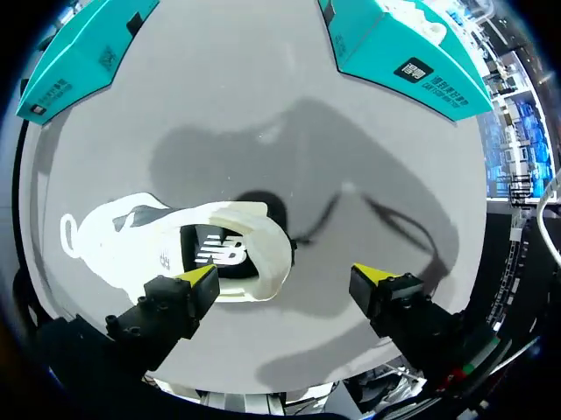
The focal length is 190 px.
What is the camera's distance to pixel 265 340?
0.743 feet

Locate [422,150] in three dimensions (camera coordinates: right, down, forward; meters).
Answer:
(0.259, -0.095, 0.268)

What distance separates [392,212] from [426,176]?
0.116 m

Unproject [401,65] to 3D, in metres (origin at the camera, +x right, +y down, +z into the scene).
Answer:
(0.173, -0.203, 0.178)

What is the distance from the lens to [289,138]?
22.5 centimetres

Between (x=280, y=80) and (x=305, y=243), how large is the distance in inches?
8.85

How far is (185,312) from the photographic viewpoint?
2.55 inches

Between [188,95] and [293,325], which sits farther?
[293,325]

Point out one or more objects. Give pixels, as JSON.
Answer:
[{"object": "shoe", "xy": [166, 236]}, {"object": "shoebox", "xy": [66, 66]}]

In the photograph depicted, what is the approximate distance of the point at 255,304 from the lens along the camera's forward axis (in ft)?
0.734

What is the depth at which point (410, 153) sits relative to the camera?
261 mm

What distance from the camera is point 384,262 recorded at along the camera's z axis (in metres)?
0.255

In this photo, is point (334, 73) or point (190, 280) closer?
point (190, 280)

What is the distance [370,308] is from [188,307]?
91 mm

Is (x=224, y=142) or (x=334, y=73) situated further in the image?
(x=334, y=73)

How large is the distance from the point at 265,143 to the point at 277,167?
0.109ft

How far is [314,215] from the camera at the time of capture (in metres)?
0.233

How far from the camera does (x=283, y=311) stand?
0.230m
